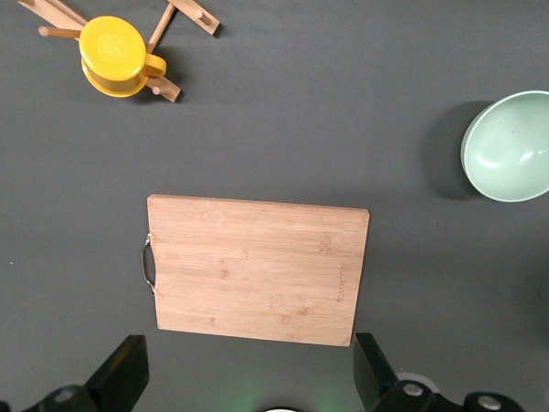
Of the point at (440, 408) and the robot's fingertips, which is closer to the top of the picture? the robot's fingertips
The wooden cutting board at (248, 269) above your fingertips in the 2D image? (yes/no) yes
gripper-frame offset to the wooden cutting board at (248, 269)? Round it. left: 3 cm, down: 4 cm, forward: 39 cm
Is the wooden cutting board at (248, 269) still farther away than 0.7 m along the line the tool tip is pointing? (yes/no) no
